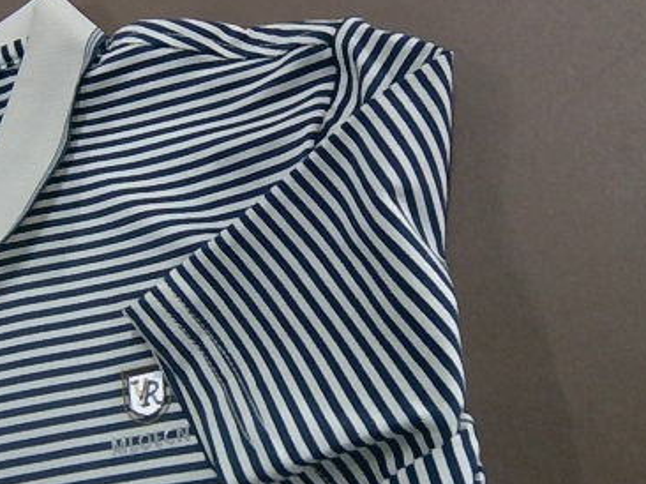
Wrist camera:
1. For the log: distance between the spot at pixel 355,57 and the spot at pixel 136,359? Give it in centimeters.
14.1 centimetres.
2. From the camera, how far is the spot at pixel 110,172? Give it in centimeters.
33.8 centimetres.
3. how far is it the spot at pixel 110,172 to the spot at pixel 11,27
Give it in centimeters.
9.9 centimetres.
4. Which is farther out, the spot at pixel 378,221 or the spot at pixel 11,27?
The spot at pixel 11,27.
5. Find the real distance, not the image one, between the spot at pixel 332,226 and the spot at pixel 378,221. Give it in centimeters.
2.1 centimetres.
